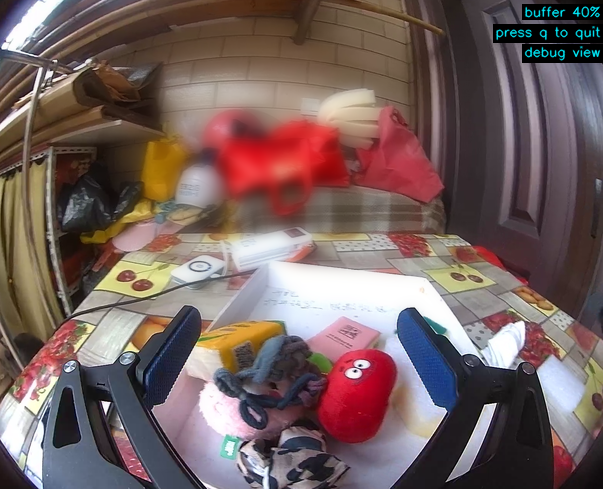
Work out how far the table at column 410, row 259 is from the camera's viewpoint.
The depth is 49.5 cm.
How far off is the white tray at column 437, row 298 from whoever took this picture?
I'd say 26.7 cm.
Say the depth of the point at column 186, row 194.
74.2 cm from the camera.
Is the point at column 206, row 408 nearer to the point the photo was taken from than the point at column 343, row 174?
yes
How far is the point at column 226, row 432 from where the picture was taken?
The depth is 11.1 cm.
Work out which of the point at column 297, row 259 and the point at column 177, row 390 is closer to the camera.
The point at column 177, row 390 sits closer.
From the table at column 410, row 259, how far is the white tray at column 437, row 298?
My estimate is 24.1 cm.
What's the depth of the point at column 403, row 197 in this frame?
Looks like 72.1 cm.
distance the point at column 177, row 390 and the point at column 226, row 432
About 5.7 cm, straight-line.
